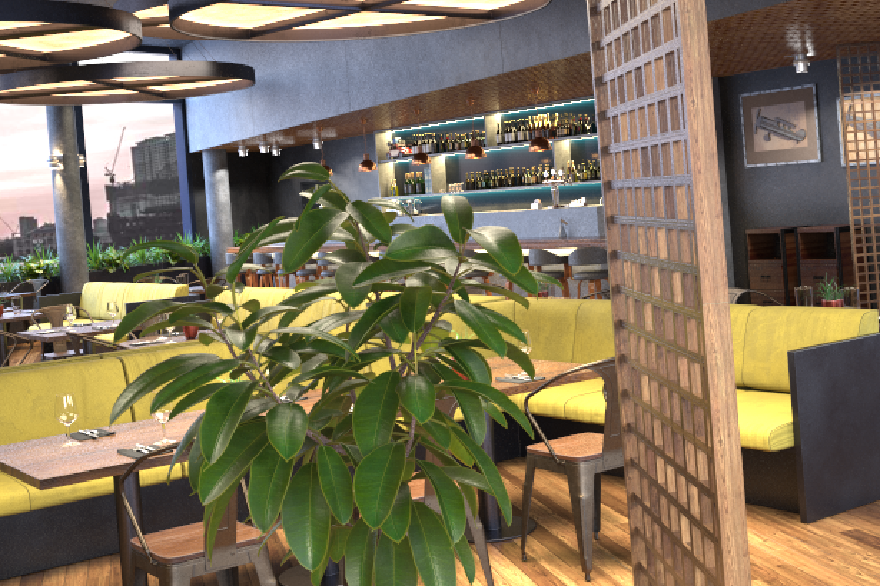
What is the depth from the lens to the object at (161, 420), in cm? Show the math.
Edges: (164, 406), (165, 442)
Actual size parallel to the image plane ≈ 14.5 cm
Size in the image = √((165 − 164)² + (442 − 406)²) = 36 px
Focal length ≈ 1270 px
Depth = focal length × actual size / size in the image = 1270 × 14.5 / 36 = 511.5 cm
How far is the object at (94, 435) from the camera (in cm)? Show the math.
Edges: (67, 437), (115, 432)
Actual size parallel to the image plane ≈ 20.4 cm
Size in the image = √((115 − 67)² + (437 − 432)²) = 48 px
Depth = focal length × actual size / size in the image = 1270 × 20.4 / 48 = 539.8 cm
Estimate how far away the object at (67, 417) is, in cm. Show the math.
Edges: (63, 396), (75, 444)
Actual size parallel to the image plane ≈ 20.4 cm
Size in the image = √((75 − 63)² + (444 − 396)²) = 49 px
Depth = focal length × actual size / size in the image = 1270 × 20.4 / 49 = 528.7 cm
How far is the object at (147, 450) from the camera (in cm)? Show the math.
Edges: (121, 455), (177, 441)
Actual size parallel to the image plane ≈ 22.4 cm
Size in the image = √((177 − 121)² + (455 − 441)²) = 58 px
Depth = focal length × actual size / size in the image = 1270 × 22.4 / 58 = 490.5 cm
